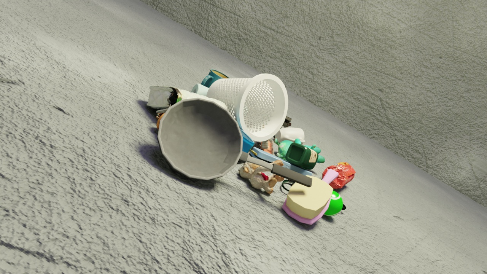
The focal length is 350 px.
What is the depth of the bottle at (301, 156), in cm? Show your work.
Edge pixels: (287, 150), (316, 163)
True size ≈ 9.5 cm
Size in pixels = √((316 − 287)² + (163 − 150)²) = 32 px
Distance = focal length × true size ÷ size in pixels = 350 × 9.5 ÷ 32 = 103.9 cm
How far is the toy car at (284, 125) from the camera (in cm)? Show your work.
Edge pixels: (287, 116), (274, 137)
True size ≈ 9.5 cm
Size in pixels = √((287 − 274)² + (137 − 116)²) = 25 px
Distance = focal length × true size ÷ size in pixels = 350 × 9.5 ÷ 25 = 133.0 cm
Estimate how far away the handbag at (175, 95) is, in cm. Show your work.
Edge pixels: (146, 104), (225, 104)
True size ≈ 21.2 cm
Size in pixels = 225 − 146 = 79 px
Distance = focal length × true size ÷ size in pixels = 350 × 21.2 ÷ 79 = 93.9 cm
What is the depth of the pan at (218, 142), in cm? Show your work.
Edge pixels: (196, 98), (308, 186)
True size ≈ 30.2 cm
Size in pixels = √((308 − 196)² + (186 − 98)²) = 142 px
Distance = focal length × true size ÷ size in pixels = 350 × 30.2 ÷ 142 = 74.4 cm
